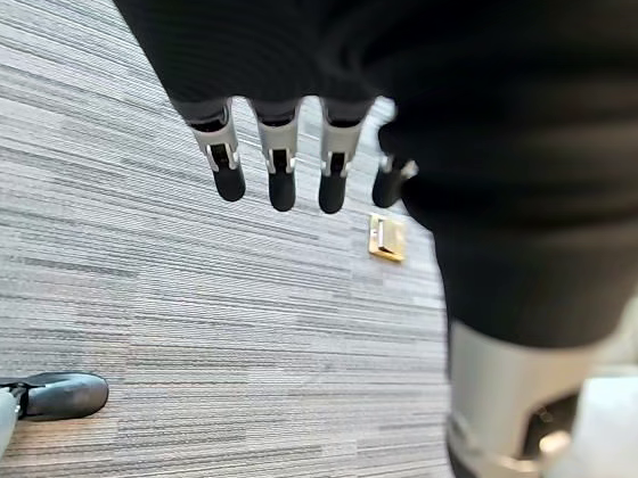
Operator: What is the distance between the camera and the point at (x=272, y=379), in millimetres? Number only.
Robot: 672
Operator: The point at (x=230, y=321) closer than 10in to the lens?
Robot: No
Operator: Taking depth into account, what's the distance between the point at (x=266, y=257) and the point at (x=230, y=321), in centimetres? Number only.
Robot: 14.5
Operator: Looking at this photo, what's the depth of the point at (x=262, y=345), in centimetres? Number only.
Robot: 67.9
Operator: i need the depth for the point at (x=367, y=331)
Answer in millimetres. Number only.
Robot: 801
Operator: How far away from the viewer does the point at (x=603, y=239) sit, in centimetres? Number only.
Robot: 5.0
